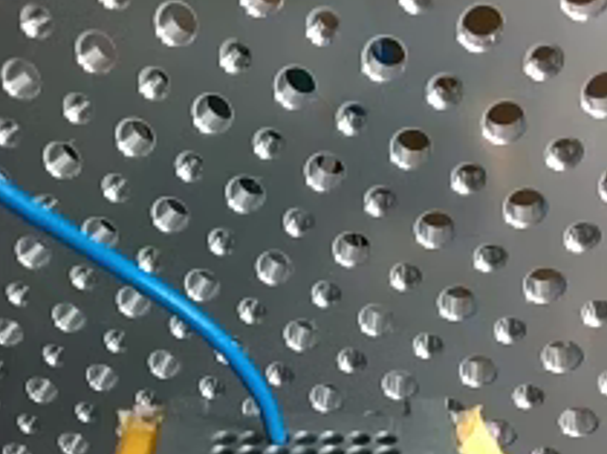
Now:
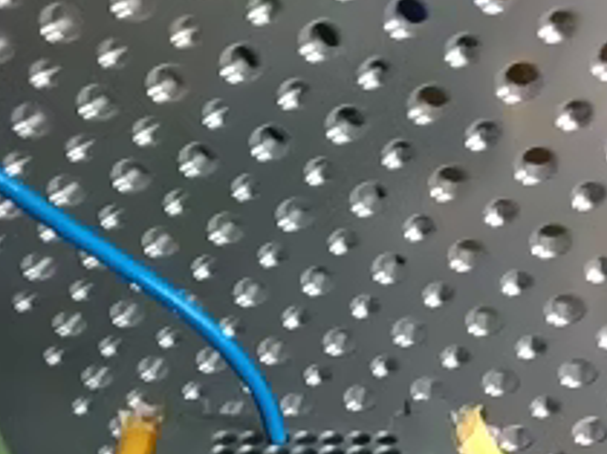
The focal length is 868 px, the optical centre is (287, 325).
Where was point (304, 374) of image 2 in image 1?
hidden
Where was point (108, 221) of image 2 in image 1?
[14, 298]
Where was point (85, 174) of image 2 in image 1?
out of view
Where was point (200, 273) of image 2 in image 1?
[111, 346]
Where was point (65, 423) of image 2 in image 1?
out of view
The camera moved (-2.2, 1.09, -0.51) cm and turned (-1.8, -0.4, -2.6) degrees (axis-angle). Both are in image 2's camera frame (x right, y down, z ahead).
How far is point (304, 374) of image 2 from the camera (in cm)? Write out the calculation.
Same point in image 1: hidden, so can't triangulate
Depth by eye ≈ 25.2 cm
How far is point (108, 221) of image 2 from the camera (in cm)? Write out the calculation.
Same point in image 1: (14, 298)
Lens distortion: small
Corrected for the turn = (14, 298) rotated by (1.8, 0.4, 2.6) degrees = (22, 259)
Disparity in x = 22 - 108 = -86 px
Pixels from centre = 22 - 287 = -265 px
Depth = (focal length · move right - pixels from centre · move ahead) / disparity = (868 · (-2.2) - (-265) · (-0.51)) / (-86) = (-1909.6 - 135.15) / (-86) = -2044.75 / (-86) = 23.8 cm
